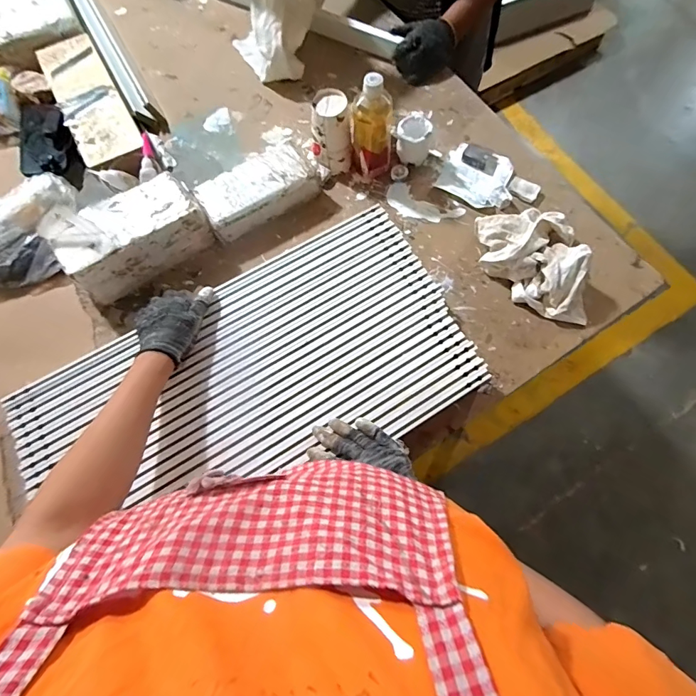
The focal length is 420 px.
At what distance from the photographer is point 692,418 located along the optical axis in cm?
163.1

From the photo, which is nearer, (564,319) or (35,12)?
(564,319)

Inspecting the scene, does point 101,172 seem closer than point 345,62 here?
Yes

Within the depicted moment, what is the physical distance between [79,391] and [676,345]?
2.058 meters

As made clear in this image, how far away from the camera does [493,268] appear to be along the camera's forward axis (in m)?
0.732

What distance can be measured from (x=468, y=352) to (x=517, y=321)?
0.144 meters

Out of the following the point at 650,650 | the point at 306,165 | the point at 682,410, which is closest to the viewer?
the point at 650,650

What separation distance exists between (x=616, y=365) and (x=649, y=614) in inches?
34.92

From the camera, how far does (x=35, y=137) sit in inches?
32.26

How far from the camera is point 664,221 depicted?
6.699 feet

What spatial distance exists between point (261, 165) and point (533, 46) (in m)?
2.174

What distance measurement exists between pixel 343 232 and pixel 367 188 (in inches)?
6.22

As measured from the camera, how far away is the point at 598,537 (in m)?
1.431

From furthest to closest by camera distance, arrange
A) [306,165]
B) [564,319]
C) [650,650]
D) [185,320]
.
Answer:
[306,165] > [564,319] > [185,320] > [650,650]

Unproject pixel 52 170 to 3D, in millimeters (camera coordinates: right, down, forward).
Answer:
(-570, -342, 806)

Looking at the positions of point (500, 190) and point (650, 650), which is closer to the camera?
point (650, 650)

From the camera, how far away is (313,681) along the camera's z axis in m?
0.181

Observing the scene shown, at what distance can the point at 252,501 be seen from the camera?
26.7 cm

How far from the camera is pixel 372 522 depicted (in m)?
0.255

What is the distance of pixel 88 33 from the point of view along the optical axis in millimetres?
905

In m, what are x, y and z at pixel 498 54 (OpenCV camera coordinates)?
(0.780, -1.527, 2.164)

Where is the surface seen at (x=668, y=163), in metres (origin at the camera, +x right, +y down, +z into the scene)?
(1.496, -0.862, 1.939)

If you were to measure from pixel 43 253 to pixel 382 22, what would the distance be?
91.9cm
